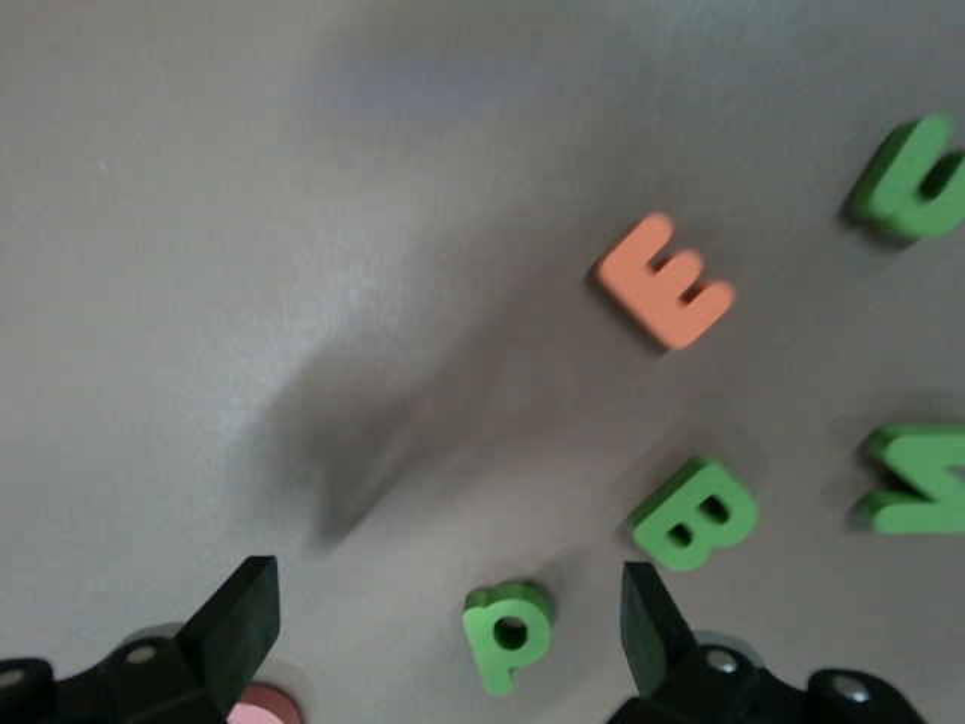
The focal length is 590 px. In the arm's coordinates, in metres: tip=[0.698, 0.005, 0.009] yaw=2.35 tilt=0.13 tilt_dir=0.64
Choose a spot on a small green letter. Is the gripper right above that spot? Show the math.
Small green letter: at (507, 617)
Going straight down, the gripper lands at: (453, 564)
Offset right in the image ≈ 0.016 m
Offset up in the image ≈ -0.018 m
Image right, in the arm's axes = (cos(yaw), sin(yaw)) = (cos(2.35), sin(2.35)) = (-0.703, 0.711)
Image up, in the arm's axes = (-sin(yaw), cos(yaw)) = (-0.711, -0.703)
Move = offset right * image right + offset up * image up = 0.016 * (-0.703, 0.711) + (-0.018) * (-0.711, -0.703) = (0.002, 0.024) m
New position = tip + move = (0.698, 0.005) + (0.002, 0.024) = (0.700, 0.029) m
Length of the move = sqrt(0.002^2 + 0.024^2) = 0.024 m
Lined up (within 0.02 m)? 0.024 >= 0.02, so no
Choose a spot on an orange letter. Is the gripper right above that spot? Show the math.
Orange letter: at (679, 308)
Going straight down, the gripper lands at: (453, 564)
Offset right in the image ≈ 0.060 m
Offset up in the image ≈ 0.078 m
Image right, in the arm's axes = (cos(yaw), sin(yaw)) = (cos(2.35), sin(2.35)) = (-0.703, 0.711)
Image up, in the arm's axes = (-sin(yaw), cos(yaw)) = (-0.711, -0.703)
Move = offset right * image right + offset up * image up = 0.060 * (-0.703, 0.711) + 0.078 * (-0.711, -0.703) = (-0.098, -0.012) m
New position = tip + move = (0.698, 0.005) + (-0.098, -0.012) = (0.600, -0.007) m
Length of the move = sqrt((-0.098)^2 + (-0.012)^2) = 0.099 m
Lined up (within 0.02 m)? 0.099 >= 0.02, so no
